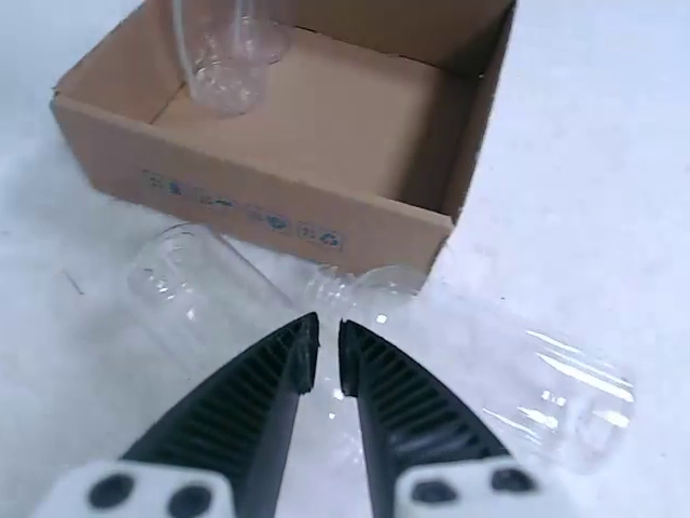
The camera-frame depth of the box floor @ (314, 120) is 26 centimetres.
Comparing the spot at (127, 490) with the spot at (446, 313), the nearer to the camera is the spot at (127, 490).
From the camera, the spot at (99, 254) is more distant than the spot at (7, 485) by 5 centimetres.
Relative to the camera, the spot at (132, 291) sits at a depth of 21 centimetres.
